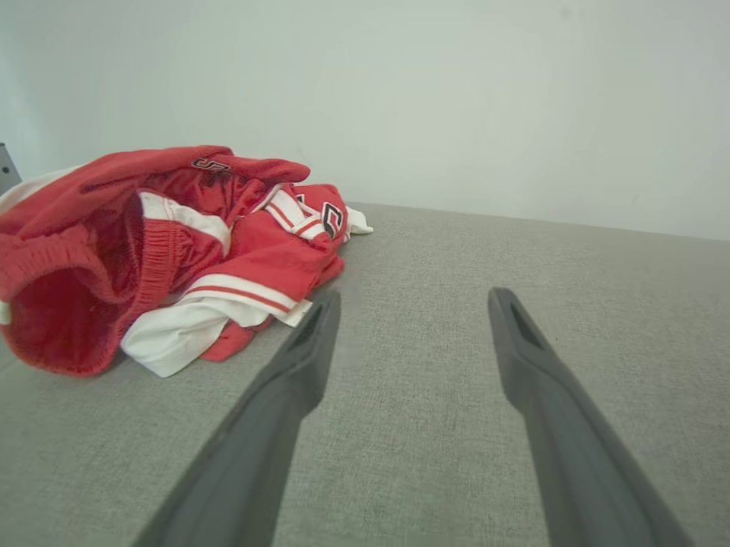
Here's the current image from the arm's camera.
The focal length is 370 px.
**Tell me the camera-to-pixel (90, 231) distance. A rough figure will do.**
roughly 24 cm

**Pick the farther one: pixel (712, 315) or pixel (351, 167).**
pixel (351, 167)

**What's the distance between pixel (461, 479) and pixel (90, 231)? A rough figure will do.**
roughly 26 cm

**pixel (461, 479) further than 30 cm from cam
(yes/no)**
no

